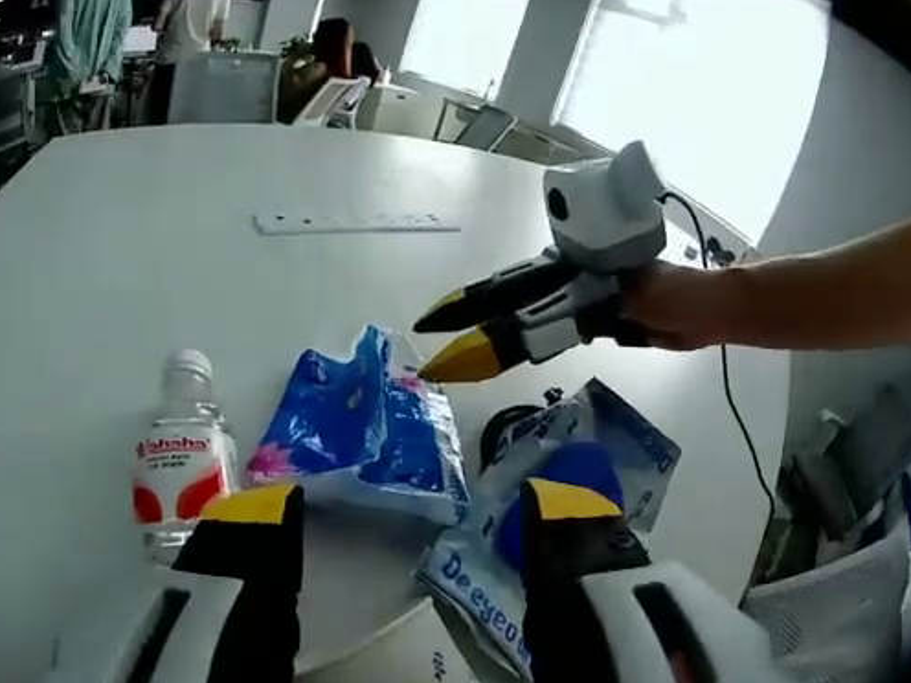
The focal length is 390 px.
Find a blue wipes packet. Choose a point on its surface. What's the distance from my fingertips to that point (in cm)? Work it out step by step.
Where the fingertips would meet: pixel (405, 467), depth ≈ 12.4 cm
Blue wipes packet: pixel (362, 434), depth ≈ 18.9 cm
Ahead = object depth − fingertip depth = 18.9 − 12.4 = 6.5 cm
Right of the fingertips ≈ -2.3 cm
Down from the fingertips ≈ 0.8 cm
Straight-line distance = √(ahead² + right² + down²) = √(6.5² + (-2.3)² + 0.8²) = 6.9 cm
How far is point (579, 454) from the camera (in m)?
0.236
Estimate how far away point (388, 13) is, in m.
3.809
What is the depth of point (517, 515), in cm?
19.4
